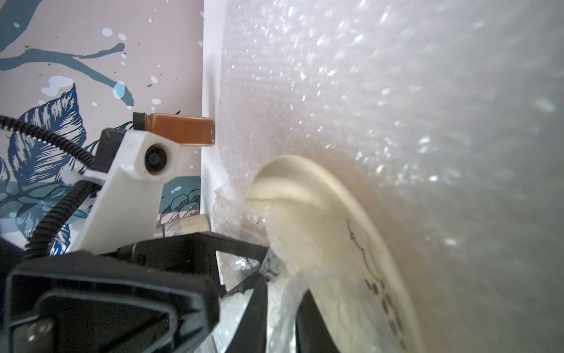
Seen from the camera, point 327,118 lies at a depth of 93 millimetres.
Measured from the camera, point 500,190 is 49 millimetres away.
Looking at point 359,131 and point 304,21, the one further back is point 304,21.
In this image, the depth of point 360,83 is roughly 77 millimetres.
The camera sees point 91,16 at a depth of 332 millimetres.
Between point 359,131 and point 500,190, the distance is 43 millimetres.
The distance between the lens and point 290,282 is 101 millimetres.
